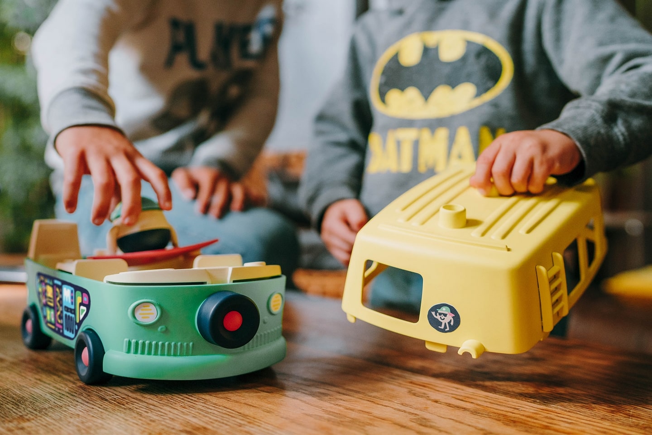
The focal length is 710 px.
The vector from the sweatshirt sleeve cuff at <585, 142> to the toy van roof at <478, 217> has a length of eleven centimetres.
The distance between the camera and the toy van at <151, 310> comes out to forty-five centimetres.
The picture puts the toy van roof at a depth of forty-nine centimetres.
Of the two, pixel <558, 74> and the toy figure hat at <143, 205>, the one nearest the camera is the toy figure hat at <143, 205>.
